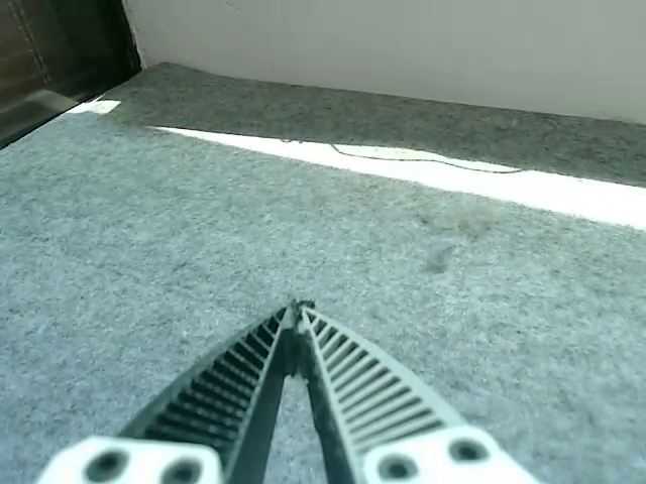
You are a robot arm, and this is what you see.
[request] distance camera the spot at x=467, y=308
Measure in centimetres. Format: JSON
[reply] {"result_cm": 25.4}
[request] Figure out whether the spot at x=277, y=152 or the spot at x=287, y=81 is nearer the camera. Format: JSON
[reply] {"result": "spot at x=277, y=152"}
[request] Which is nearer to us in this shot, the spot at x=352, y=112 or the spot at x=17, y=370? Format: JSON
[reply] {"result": "spot at x=17, y=370"}
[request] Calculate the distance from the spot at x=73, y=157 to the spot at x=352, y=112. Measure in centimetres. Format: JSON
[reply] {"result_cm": 26.1}
